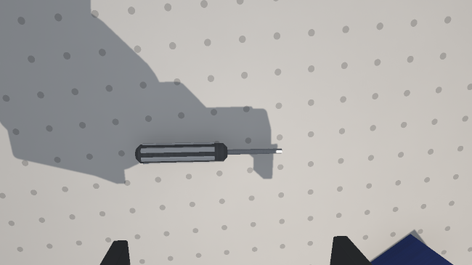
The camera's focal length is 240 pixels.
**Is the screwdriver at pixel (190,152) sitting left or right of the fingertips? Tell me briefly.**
The screwdriver at pixel (190,152) lies to the gripper's left.

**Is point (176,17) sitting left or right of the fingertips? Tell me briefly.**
Point (176,17) lies to the gripper's left.

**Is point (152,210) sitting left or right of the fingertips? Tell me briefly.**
Point (152,210) lies to the gripper's left.

